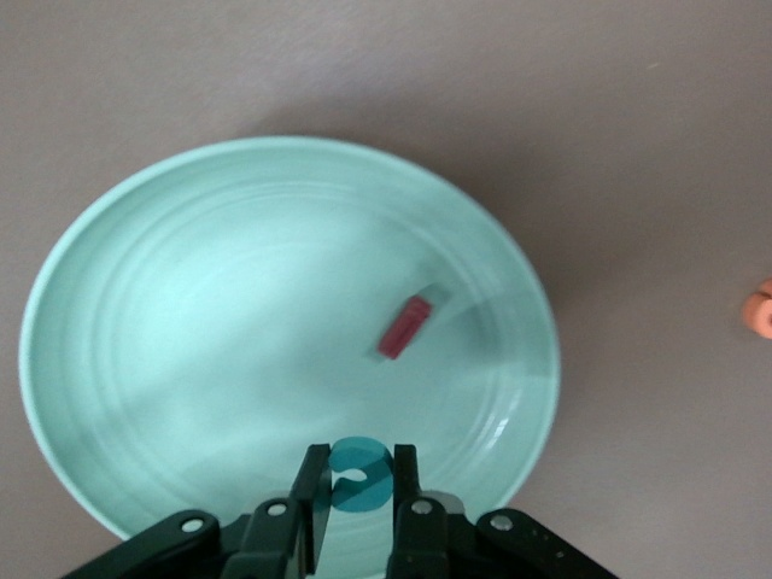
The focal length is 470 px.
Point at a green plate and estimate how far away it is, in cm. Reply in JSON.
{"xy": [146, 303], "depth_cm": 17.6}
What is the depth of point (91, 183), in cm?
16.7
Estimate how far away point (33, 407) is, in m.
0.165
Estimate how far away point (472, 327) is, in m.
0.190
